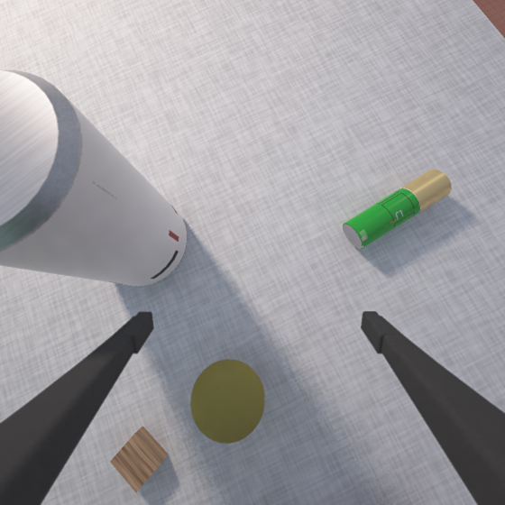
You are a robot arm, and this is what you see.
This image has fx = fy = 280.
1. Gripper aimed at the point at (215, 248), within 0.02 metres? Answer yes or no.
no
2. Under 0.07 metres from my fingertips to the battery? Answer yes or no.
no
3. vertical gripper-frame offset to the block?
down: 0.103 metres
4. Exercise: find the lateral displacement from the fingertips to the ball.
left: 0.015 metres
5. Which direction, left or right, aligns the end effector with the block?
left
6. I need to line up with the can. How far sideways?
left: 0.058 metres
7. The point at (274, 477) relative to the end effector axis, up/down, as seen from the wrist camera?
down: 0.117 metres
8. If I wanted my jaws lined up with the point at (69, 95), how far would I slide sideways?
left: 0.159 metres
